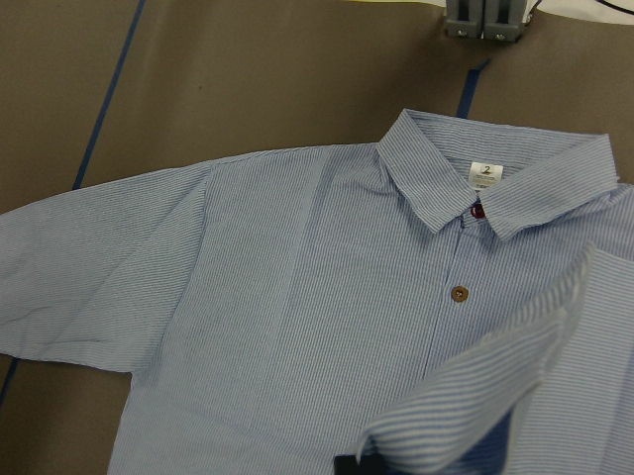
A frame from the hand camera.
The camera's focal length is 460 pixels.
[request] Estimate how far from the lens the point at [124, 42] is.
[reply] 54.5cm
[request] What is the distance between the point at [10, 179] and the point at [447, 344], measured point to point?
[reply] 54.3cm
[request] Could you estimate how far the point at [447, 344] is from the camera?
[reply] 37.3cm
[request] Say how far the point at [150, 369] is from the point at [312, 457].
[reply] 18.2cm
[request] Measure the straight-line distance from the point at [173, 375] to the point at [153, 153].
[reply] 23.7cm
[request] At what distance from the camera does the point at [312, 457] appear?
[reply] 38.7cm
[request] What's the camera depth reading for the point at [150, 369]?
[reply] 45.1cm
